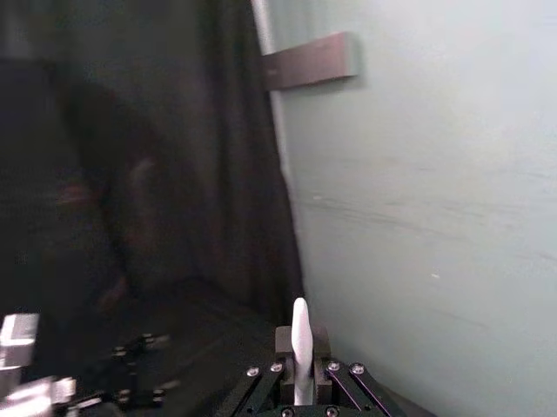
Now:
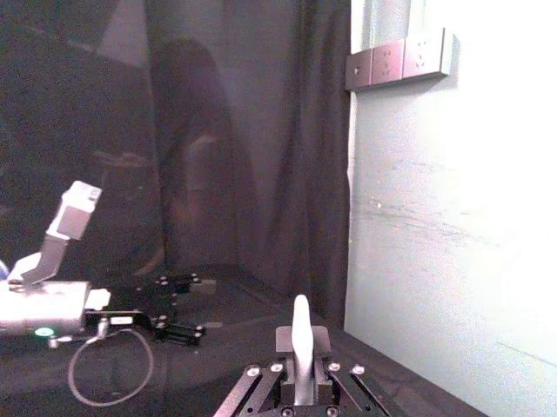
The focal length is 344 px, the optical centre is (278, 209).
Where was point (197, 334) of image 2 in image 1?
[157, 399]
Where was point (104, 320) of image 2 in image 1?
[72, 408]
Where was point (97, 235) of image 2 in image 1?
[55, 284]
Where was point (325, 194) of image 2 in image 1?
[268, 193]
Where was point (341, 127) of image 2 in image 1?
[271, 128]
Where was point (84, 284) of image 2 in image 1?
[47, 381]
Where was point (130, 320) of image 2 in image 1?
[96, 400]
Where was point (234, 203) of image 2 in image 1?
[183, 220]
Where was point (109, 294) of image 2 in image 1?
[72, 381]
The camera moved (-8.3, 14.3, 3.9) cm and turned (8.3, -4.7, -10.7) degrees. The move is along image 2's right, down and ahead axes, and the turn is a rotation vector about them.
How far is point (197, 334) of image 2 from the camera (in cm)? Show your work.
In image 1: (157, 399)
Lens distortion: small
With the camera's turn undone = (157, 399) rotated by (-8.3, 4.7, 10.7) degrees = (139, 437)
Disparity in y = 437 − 334 = 103 px
Pixels from centre = 437 − 209 = 228 px
Depth = (focal length × move down − pixels from centre × move ahead) / disparity = (344 × 14.3 − 228 × 3.9) / 103 = (4919.2 − 889.2) / 103 = 4030 / 103 = 39.1 cm
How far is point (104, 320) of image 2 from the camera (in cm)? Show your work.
In image 1: (72, 408)
Lens distortion: small
With the camera's turn undone = (72, 408) rotated by (-8.3, 4.7, 10.7) degrees = (54, 425)
Disparity in y = 425 − 320 = 105 px
Pixels from centre = 425 − 209 = 216 px
Depth = (focal length × move down − pixels from centre × move ahead) / disparity = (344 × 14.3 − 216 × 3.9) / 105 = (4919.2 − 842.4) / 105 = 4076.8 / 105 = 38.8 cm
